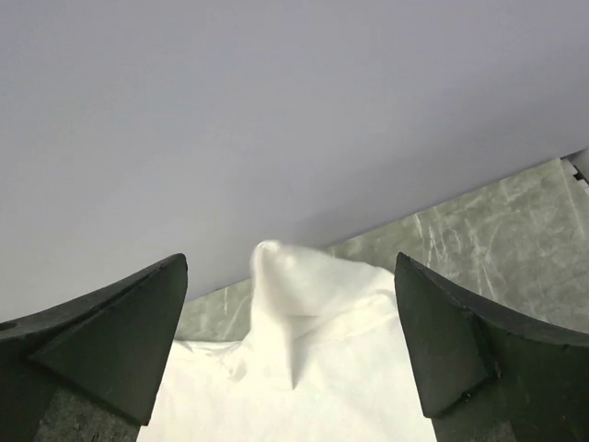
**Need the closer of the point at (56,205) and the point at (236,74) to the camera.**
the point at (236,74)

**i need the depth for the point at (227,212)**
292 mm

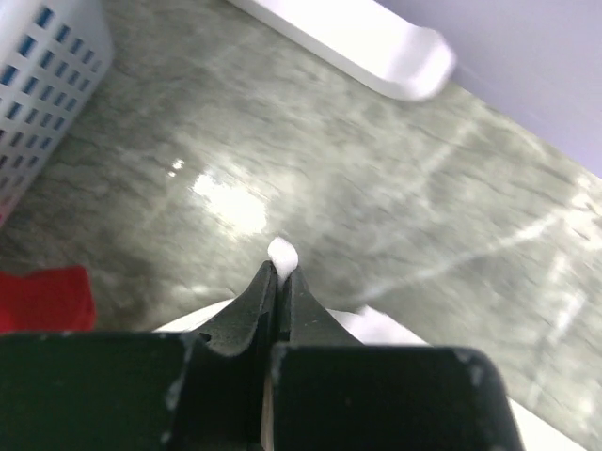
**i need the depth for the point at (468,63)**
191 mm

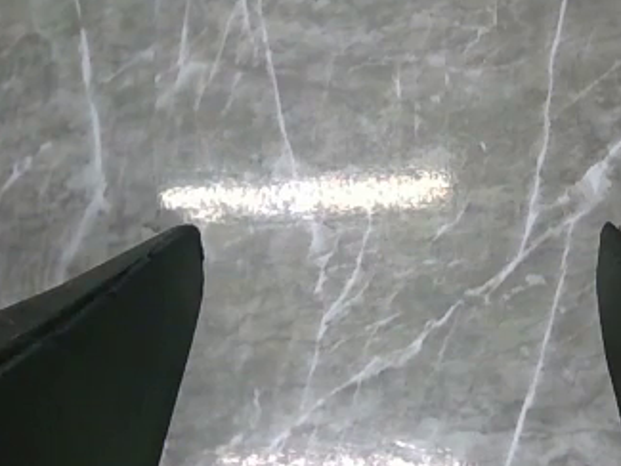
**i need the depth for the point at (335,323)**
386 mm

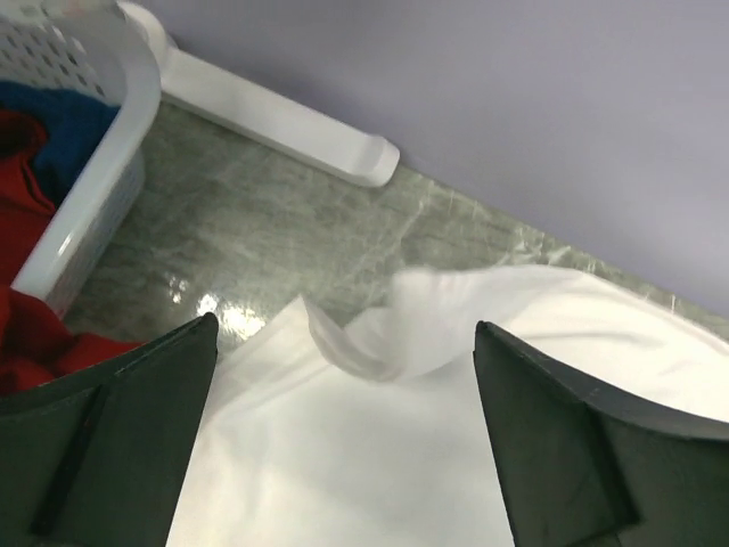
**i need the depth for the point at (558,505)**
85 mm

